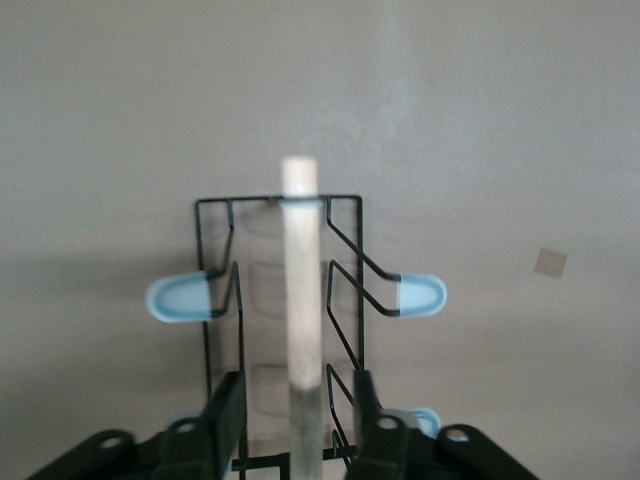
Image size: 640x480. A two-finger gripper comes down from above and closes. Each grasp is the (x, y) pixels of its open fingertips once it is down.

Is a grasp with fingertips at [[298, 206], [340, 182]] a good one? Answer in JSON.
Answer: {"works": false, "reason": "slips"}

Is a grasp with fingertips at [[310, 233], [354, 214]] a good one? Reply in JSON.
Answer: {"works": true}

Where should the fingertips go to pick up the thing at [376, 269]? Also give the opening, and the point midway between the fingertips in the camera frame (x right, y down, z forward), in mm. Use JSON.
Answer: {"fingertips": [[334, 253], [361, 232]], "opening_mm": 29, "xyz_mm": [21, -1, 325]}

